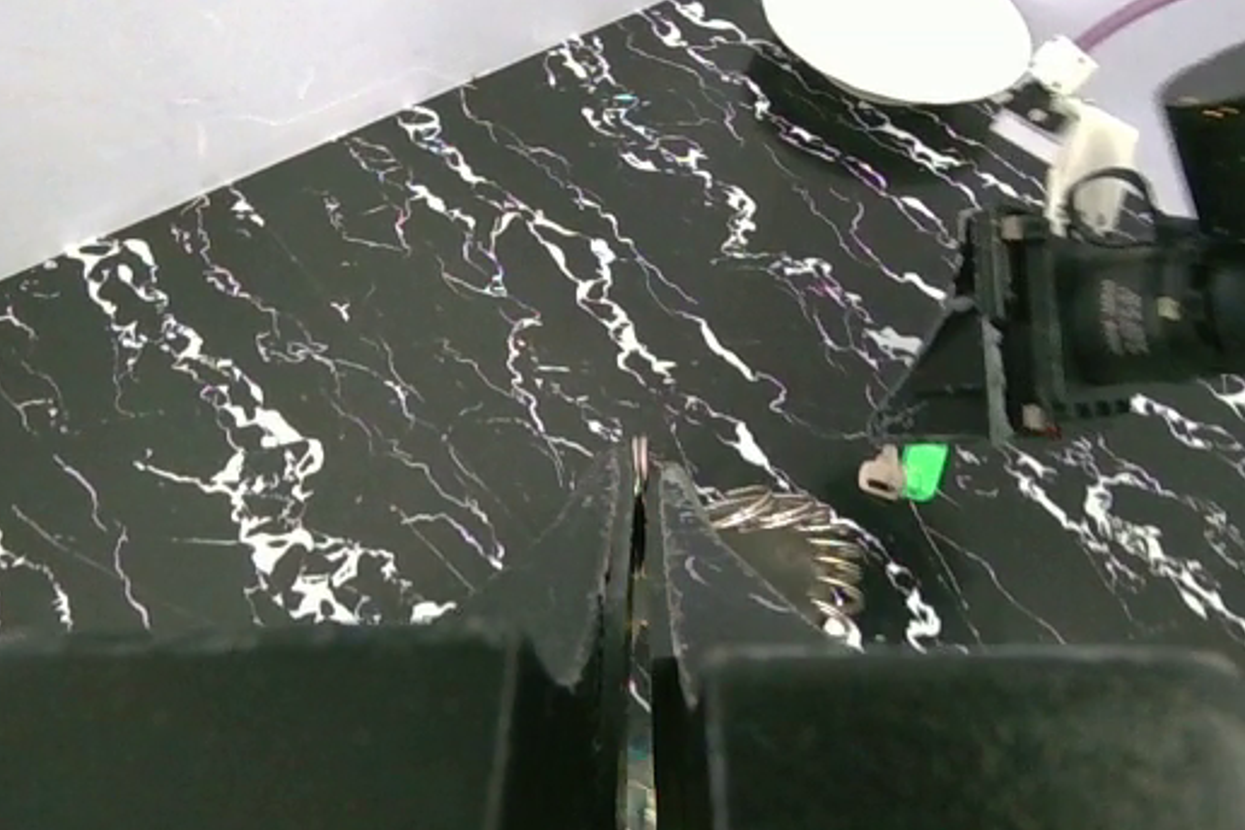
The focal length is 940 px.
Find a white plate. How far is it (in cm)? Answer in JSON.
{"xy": [901, 22], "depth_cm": 75.5}
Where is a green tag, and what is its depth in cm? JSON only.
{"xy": [922, 474], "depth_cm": 51.1}
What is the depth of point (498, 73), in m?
0.687
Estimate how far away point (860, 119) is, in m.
0.703
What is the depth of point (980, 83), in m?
0.689
